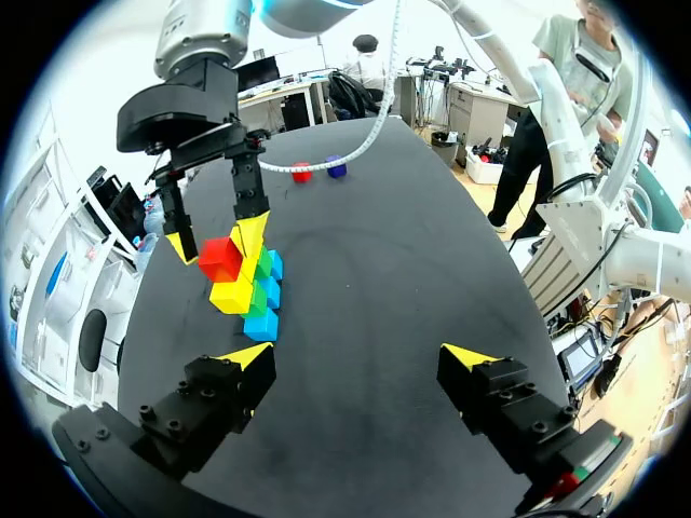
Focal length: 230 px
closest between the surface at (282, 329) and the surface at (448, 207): the surface at (282, 329)
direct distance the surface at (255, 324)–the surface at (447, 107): 227.2 centimetres
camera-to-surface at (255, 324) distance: 22.4 centimetres
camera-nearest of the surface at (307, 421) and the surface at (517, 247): the surface at (307, 421)
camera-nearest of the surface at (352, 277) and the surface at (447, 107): the surface at (352, 277)
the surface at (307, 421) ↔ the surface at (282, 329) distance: 11.1 centimetres
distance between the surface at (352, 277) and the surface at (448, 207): 20.8 centimetres
